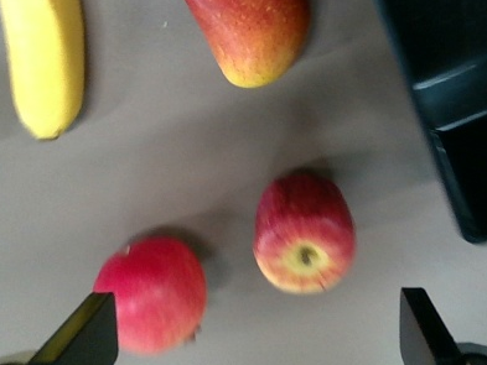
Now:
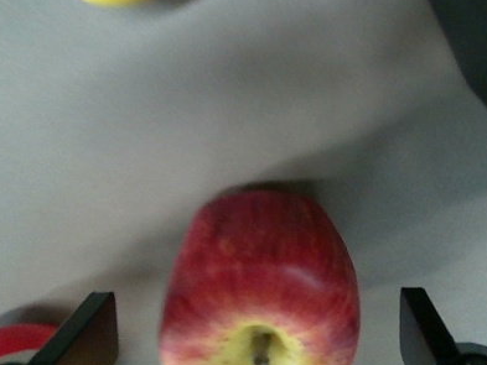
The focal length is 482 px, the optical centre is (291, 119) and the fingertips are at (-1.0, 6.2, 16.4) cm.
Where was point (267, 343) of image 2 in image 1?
[308, 252]
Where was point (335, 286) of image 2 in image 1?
[345, 228]
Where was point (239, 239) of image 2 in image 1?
[300, 204]
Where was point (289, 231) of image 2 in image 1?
[324, 201]
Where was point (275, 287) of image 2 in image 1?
[318, 228]
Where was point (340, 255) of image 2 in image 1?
[347, 213]
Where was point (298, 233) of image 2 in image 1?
[328, 202]
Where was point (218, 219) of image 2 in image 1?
[287, 192]
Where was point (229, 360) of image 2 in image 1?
[291, 260]
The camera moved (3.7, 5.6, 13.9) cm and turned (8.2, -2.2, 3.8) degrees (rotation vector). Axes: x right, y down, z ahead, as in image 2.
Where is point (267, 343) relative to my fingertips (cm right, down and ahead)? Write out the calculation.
In image 1: (308, 252)
Lens distortion: small
Without the rotation = (308, 252) rotated by (-8.2, 2.2, -3.8) degrees = (340, 328)
Shift in x = 340 - 267 = 73 px
Pixels from centre = 340 - 291 = 49 px
Depth = (focal length · move right - pixels from centre · move ahead) / shift = (482 · 3.7 - 49 · 13.9) / 73 = (1783.4 - 681.1) / 73 = 1102.3 / 73 = 15.1 cm
Right of the camera = (x - centre x) · depth / focal length = (267 - 291) · 15.1 / 482 = -0.8 cm
Down from the camera = (y - centre y) · depth / focal length = (343 - 119) · 15.1 / 482 = 7.0 cm
Offset = (right, down, depth) - fingertips = (-0.8, 7.0, 15.1) - (-1.0, 6.2, 16.4) = (0.2, 0.8, -1.3) cm
Between the fingers? yes
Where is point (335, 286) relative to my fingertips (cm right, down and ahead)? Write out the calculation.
In image 1: (345, 228)
Lens distortion: small
Without the rotation = (345, 228) rotated by (-8.2, 2.2, -3.8) degrees = (376, 300)
Shift in x = 376 - 335 = 41 px
Pixels from centre = 376 - 291 = 85 px
Depth = (focal length · move right - pixels from centre · move ahead) / shift = (482 · 3.7 - 85 · 13.9) / 41 = (1783.4 - 1181.5) / 41 = 601.9 / 41 = 14.7 cm
Right of the camera = (x - centre x) · depth / focal length = (335 - 291) · 14.7 / 482 = 1.3 cm
Down from the camera = (y - centre y) · depth / focal length = (286 - 119) · 14.7 / 482 = 5.1 cm
Offset = (right, down, depth) - fingertips = (1.3, 5.1, 14.7) - (-1.0, 6.2, 16.4) = (2.3, -1.1, -1.7) cm
Between the fingers? maybe
